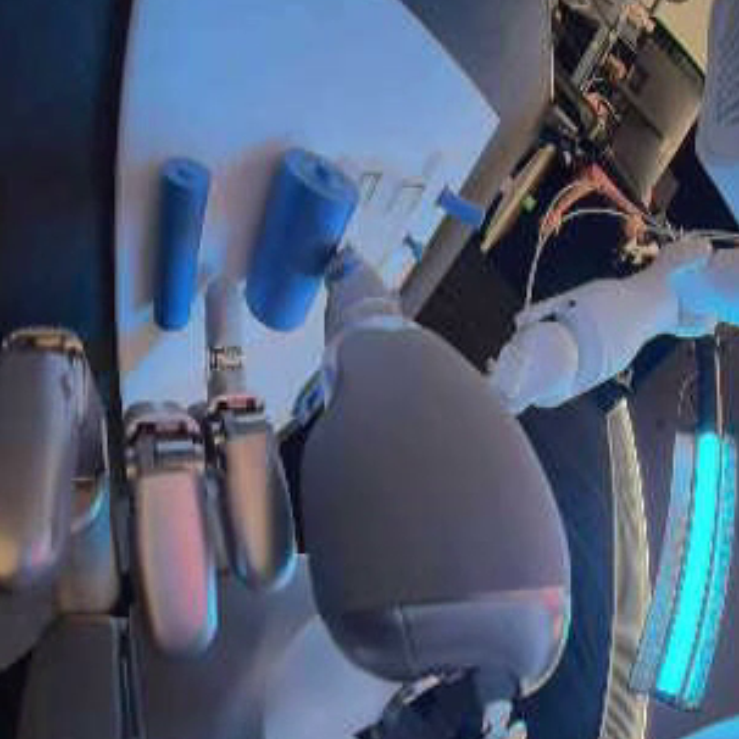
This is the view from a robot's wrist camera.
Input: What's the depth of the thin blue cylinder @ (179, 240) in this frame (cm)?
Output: 8.2
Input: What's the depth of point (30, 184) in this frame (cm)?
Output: 4.6
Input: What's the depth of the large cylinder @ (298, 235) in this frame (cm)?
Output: 11.7
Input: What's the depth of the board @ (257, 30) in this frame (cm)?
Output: 7.6
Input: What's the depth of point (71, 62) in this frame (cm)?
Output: 4.0
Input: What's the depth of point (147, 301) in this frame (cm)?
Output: 10.4
